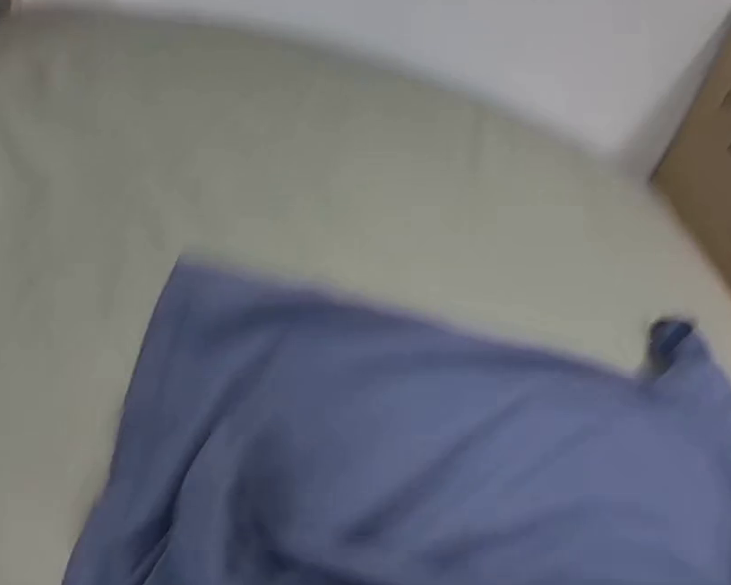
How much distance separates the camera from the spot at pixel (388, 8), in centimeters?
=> 94.8 centimeters.
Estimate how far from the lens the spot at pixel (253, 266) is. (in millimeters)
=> 352 millimeters.
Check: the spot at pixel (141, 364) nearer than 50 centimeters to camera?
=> Yep.
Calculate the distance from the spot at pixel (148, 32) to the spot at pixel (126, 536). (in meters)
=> 0.771 meters.
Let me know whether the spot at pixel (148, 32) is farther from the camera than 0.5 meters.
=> Yep.
